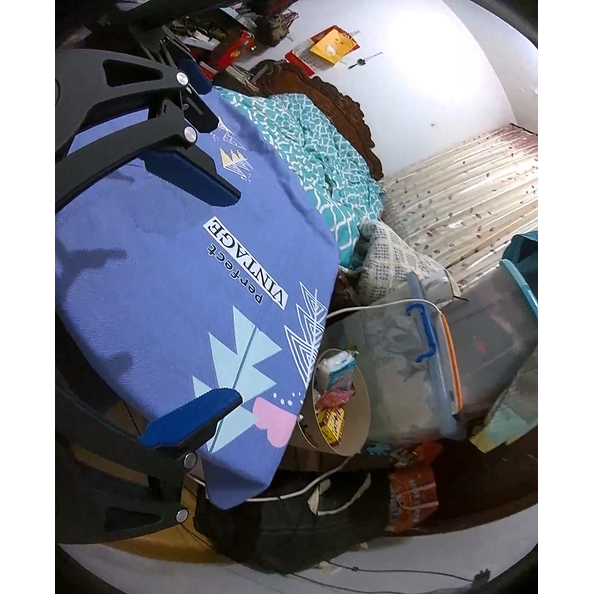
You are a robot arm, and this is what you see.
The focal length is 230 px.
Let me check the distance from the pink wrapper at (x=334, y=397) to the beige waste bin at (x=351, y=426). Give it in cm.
approx. 12.4 cm
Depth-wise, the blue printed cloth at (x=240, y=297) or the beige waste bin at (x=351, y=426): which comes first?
the blue printed cloth
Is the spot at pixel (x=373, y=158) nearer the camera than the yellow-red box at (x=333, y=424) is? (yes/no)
no
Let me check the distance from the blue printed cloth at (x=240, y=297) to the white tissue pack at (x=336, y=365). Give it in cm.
approx. 19.5 cm
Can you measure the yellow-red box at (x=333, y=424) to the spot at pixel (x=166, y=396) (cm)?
approx. 29.3 cm
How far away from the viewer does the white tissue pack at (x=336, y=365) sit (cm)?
approx. 36.5 cm
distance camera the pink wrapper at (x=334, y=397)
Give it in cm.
approx. 37.3 cm
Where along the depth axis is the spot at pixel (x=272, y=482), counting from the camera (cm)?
approx. 43.0 cm
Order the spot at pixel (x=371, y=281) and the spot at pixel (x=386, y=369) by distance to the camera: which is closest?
the spot at pixel (x=386, y=369)
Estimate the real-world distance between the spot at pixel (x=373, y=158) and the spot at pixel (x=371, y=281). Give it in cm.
approx. 202.2 cm
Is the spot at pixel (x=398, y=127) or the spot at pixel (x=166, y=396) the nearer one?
the spot at pixel (x=166, y=396)
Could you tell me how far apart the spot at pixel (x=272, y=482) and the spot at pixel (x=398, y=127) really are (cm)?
approx. 281.2 cm
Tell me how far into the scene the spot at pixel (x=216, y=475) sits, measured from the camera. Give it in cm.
approx. 19.1 cm
